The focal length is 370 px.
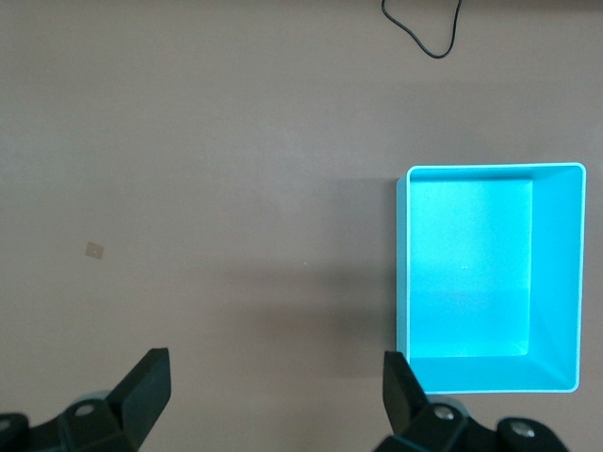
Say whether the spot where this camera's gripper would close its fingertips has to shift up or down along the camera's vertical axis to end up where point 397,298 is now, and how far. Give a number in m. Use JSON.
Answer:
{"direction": "down", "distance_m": 0.054}

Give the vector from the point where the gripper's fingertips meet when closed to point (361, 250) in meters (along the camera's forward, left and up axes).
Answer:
(0.436, -0.105, 0.023)

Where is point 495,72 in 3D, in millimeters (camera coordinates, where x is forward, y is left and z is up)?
(575, -305, 246)

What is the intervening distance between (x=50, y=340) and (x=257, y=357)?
35.9 cm

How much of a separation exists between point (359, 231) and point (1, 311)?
62.4 centimetres

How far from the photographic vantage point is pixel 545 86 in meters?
0.575

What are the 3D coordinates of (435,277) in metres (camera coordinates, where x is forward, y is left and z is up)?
(0.598, -0.217, -0.082)

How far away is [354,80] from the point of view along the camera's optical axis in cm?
58.0

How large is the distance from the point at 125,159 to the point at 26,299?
0.297m

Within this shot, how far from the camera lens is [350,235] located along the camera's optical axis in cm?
59.8

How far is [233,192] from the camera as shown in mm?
597

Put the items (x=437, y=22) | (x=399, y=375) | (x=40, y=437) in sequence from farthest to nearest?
1. (x=437, y=22)
2. (x=399, y=375)
3. (x=40, y=437)

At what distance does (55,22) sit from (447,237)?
2.372ft

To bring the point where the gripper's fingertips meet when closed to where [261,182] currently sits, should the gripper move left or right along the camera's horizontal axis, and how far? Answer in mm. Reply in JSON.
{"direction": "left", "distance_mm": 58}

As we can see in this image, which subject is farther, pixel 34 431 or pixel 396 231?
pixel 396 231

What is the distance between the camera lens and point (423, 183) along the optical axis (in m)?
0.586

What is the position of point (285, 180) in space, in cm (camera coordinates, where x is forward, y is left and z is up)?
(59.4, 3.1, 7.7)

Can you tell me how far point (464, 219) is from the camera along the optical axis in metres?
0.590

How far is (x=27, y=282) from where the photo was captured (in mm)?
615

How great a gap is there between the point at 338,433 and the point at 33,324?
1.827 feet

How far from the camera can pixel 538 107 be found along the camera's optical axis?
0.578 m

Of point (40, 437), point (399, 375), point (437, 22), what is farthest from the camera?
point (437, 22)

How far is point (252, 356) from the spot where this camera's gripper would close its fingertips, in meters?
0.485

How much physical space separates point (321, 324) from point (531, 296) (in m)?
0.348

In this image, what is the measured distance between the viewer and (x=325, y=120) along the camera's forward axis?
0.586 m

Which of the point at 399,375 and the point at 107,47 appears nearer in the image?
the point at 399,375
